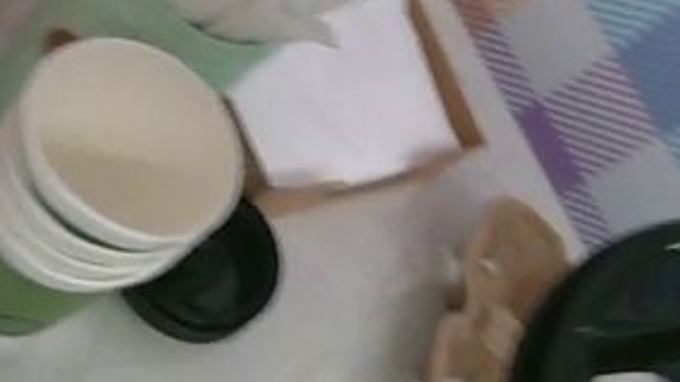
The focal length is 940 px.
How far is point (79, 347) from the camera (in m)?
0.474
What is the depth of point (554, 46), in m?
0.869
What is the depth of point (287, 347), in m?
0.557
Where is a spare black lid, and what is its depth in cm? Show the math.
Location: (206, 280)
Opposite edges: (158, 330), (276, 237)
Apparent span = sqrt((276 - 158)^2 + (330 - 237)^2) = 150 px
Actual span: about 8.5 cm
Depth = focal length * actual span / apparent span = 940 * 8.5 / 150 = 53.3 cm
